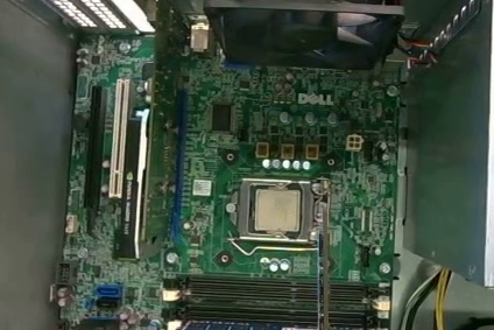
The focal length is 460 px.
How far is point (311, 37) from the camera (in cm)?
24.5
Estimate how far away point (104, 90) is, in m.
0.338
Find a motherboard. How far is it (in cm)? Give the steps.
Position in the image: (207, 159)
Opposite edges: (69, 179), (394, 206)
Size in the image = sqrt((394 - 69)^2 + (206 - 179)^2) = 326 px
Actual size: about 24.2 cm
Distance = focal length * actual size / size in the image = 460 * 24.2 / 326 = 34.1 cm
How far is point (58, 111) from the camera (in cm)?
32.8
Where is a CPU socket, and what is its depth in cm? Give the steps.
Position in the image: (275, 208)
Opposite edges: (238, 209), (313, 212)
Size in the image = sqrt((313 - 238)^2 + (212 - 209)^2) = 75 px
Actual size: about 5.4 cm
Distance = focal length * actual size / size in the image = 460 * 5.4 / 75 = 33.1 cm
